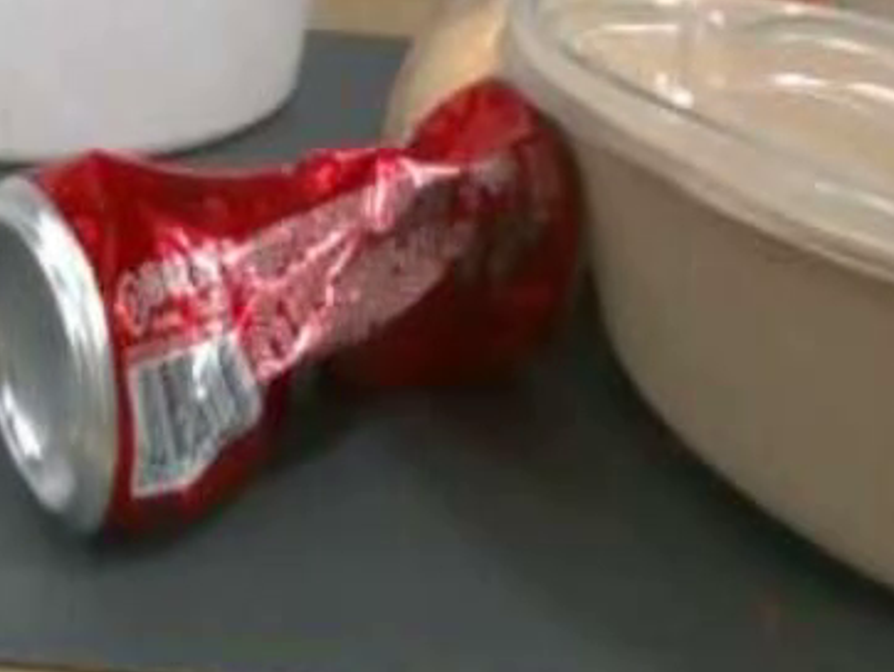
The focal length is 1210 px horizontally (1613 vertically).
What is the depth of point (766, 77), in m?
0.316
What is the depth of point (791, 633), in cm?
23.6
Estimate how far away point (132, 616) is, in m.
0.231
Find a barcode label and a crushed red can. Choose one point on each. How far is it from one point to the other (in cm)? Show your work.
Barcode label: at (188, 396), depth ≈ 23.7 cm
Crushed red can: at (156, 305), depth ≈ 23.3 cm
Offset in the image plane ≈ 1.5 cm
Depth offset = 23.7 - 23.3 = 0.4 cm
Distance = √(offset in the image plane² + depth offset²) = √(1.5² + 0.4²) = 1.6 cm
